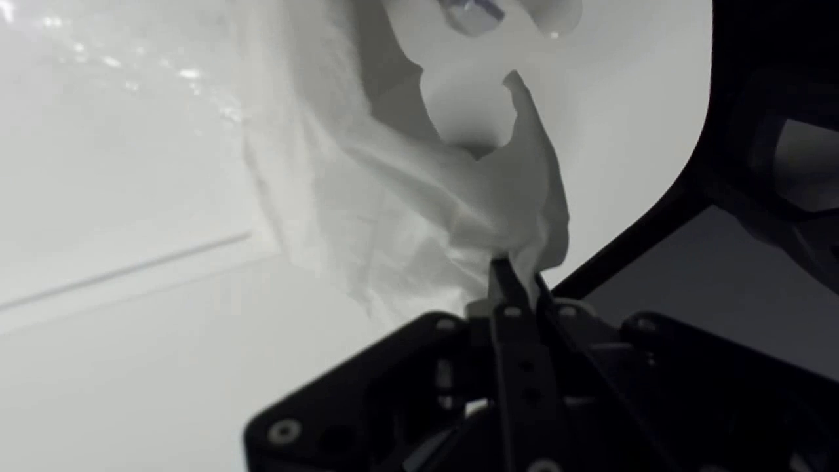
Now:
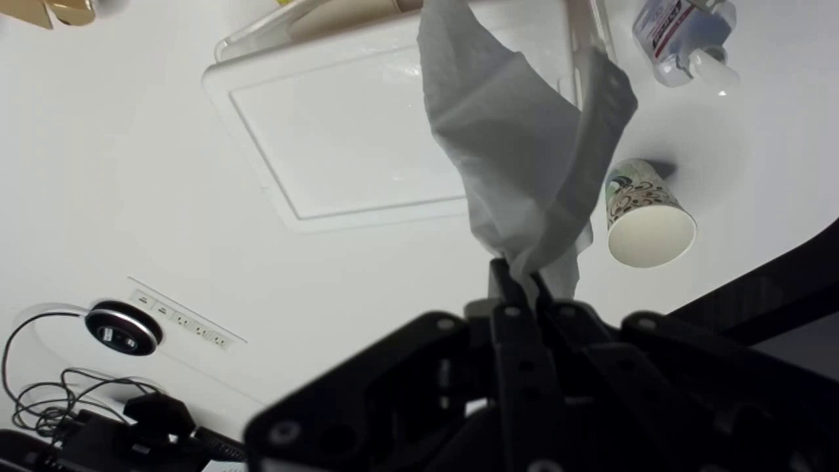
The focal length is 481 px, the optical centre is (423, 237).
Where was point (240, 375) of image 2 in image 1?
out of view
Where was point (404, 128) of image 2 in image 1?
[15, 144]
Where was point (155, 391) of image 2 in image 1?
out of view
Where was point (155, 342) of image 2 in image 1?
out of view
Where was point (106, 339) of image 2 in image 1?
out of view
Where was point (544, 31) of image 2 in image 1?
out of view
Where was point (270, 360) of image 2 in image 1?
out of view
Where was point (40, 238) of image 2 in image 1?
out of view
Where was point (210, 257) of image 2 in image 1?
out of view
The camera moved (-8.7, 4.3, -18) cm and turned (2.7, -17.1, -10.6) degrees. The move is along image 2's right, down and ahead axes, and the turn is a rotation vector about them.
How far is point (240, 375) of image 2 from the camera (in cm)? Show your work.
Same point in image 1: out of view, so can't triangulate
Depth by eye: about 97.7 cm
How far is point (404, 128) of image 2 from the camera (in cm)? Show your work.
Same point in image 1: (15, 144)
Lens distortion: small
Corrected for the turn = (15, 144) rotated by (-2.7, 17.1, 10.6) degrees = (235, 132)
Parallax in x = 235 - 404 = -169 px
Pixels from centre = 235 - 423 = -188 px
Depth = (focal length * move right - pixels from centre * move ahead) / parallax = (481 * (-8.7) - (-188) * (-18)) / (-169) = (-4184.7 - 3384) / (-169) = -7568.7 / (-169) = 44.8 cm
